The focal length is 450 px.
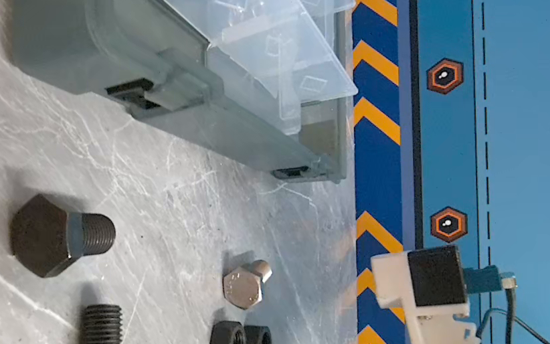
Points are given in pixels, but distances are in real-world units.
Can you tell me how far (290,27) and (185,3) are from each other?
5.8 cm

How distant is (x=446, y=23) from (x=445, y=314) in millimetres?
569

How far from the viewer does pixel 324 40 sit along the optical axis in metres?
0.303

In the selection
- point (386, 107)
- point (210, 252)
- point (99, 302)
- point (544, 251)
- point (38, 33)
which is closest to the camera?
point (38, 33)

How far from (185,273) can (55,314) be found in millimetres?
100

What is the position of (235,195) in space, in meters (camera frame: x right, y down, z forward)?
(-0.029, 0.015, 0.316)

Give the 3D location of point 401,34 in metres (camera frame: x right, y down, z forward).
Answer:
(0.167, -0.181, 0.787)

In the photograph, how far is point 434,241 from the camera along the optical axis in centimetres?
73.5

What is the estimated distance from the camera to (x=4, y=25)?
146 millimetres

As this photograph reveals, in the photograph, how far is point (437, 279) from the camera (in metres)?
0.288

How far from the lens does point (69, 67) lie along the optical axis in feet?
0.460

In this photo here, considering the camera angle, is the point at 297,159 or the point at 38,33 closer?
the point at 38,33

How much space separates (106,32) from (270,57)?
14.6cm

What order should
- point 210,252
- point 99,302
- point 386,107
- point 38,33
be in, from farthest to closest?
point 386,107
point 210,252
point 99,302
point 38,33

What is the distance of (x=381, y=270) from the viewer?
298 millimetres

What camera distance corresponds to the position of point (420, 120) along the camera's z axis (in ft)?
2.505

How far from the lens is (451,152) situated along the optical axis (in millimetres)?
748

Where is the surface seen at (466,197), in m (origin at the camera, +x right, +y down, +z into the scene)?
(0.247, 0.041, 0.734)

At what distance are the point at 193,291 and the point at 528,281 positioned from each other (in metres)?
0.581

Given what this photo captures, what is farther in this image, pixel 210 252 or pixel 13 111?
pixel 210 252

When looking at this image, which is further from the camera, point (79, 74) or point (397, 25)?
point (397, 25)

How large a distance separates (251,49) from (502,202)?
55.4cm

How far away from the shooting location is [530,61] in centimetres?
73.8
